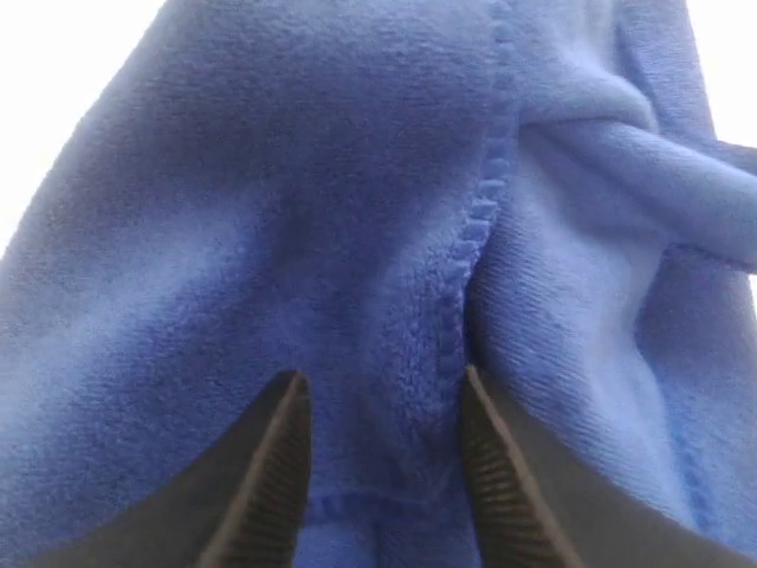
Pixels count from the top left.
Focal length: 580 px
How far left/right, up/down and in/out from the fingertips is the towel near <356, 213>?
[a] left by 6 millimetres, down by 36 millimetres, forward by 23 millimetres
[b] left by 6 millimetres, up by 36 millimetres, forward by 23 millimetres
[b] left by 6 millimetres, up by 36 millimetres, forward by 23 millimetres
